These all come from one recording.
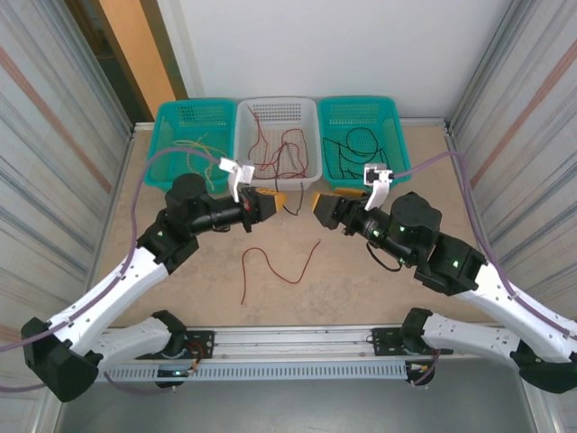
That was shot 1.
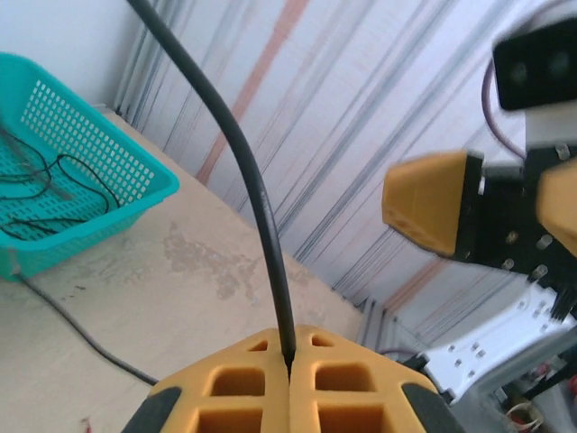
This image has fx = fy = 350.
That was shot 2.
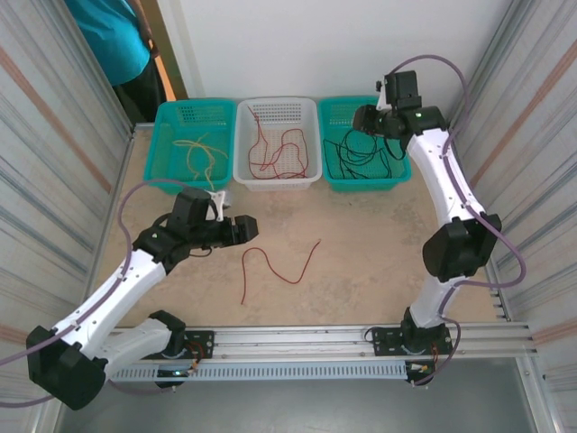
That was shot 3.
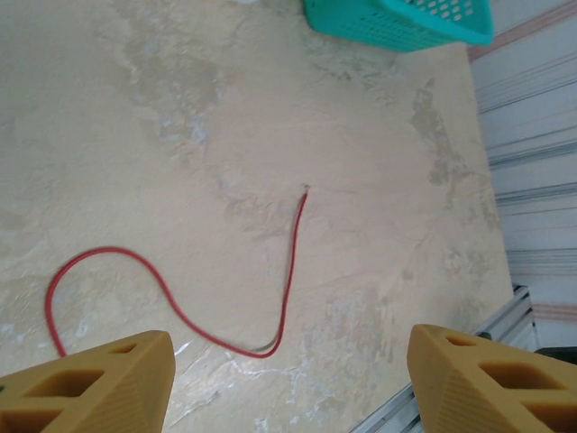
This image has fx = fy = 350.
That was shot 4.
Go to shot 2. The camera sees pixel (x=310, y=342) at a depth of 0.082 m.
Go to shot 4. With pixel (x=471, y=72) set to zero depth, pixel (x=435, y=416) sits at -0.628 m.
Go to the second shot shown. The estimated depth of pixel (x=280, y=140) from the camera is 0.747 m.
